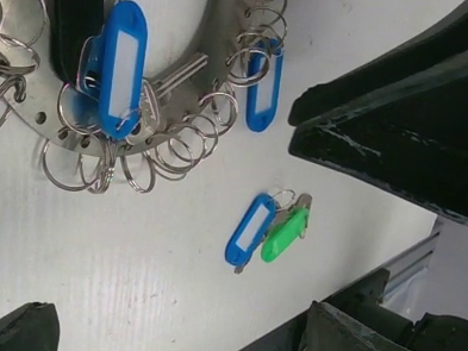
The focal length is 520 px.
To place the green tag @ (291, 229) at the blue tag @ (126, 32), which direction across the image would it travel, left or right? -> Left.
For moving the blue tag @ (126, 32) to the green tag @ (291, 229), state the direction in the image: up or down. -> Down.
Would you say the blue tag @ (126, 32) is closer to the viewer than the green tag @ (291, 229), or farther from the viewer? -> Closer.
